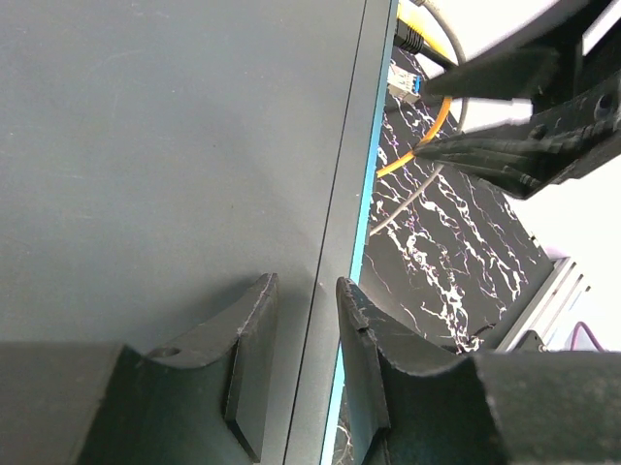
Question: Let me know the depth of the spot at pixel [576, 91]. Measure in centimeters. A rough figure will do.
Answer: around 21 centimeters

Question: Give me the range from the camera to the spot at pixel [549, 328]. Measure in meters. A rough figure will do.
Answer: around 0.70 meters

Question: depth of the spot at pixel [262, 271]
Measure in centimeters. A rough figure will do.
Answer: around 15 centimeters

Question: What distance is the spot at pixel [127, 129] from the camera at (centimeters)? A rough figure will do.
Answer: around 14 centimeters

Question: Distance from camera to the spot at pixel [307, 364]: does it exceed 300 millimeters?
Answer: nope

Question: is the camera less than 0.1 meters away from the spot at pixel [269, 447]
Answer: nope

